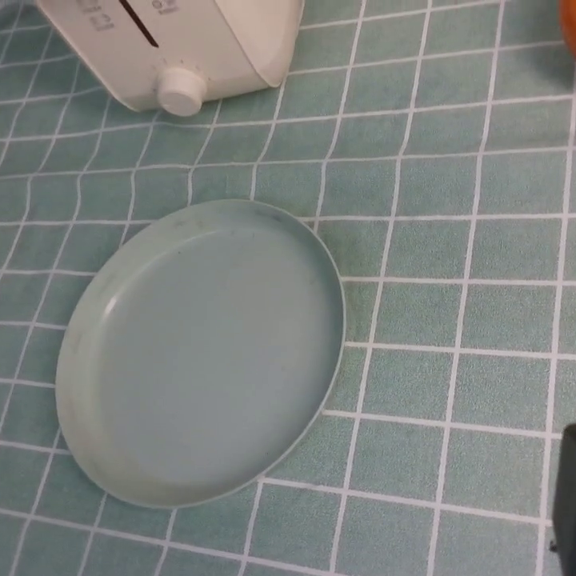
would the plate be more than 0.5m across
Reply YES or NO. NO
